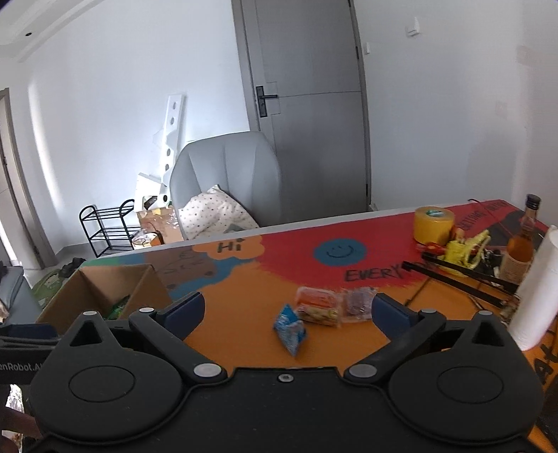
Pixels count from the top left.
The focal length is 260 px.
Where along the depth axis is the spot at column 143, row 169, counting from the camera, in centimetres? Roughly 195.5 centimetres
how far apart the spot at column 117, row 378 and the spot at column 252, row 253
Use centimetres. Roughly 46.5 centimetres
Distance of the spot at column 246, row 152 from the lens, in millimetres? Roughly 1082 millimetres
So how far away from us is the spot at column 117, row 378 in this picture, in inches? Roughly 1.8 inches
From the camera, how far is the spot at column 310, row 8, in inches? Roughly 56.8 inches
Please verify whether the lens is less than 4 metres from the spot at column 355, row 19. Yes
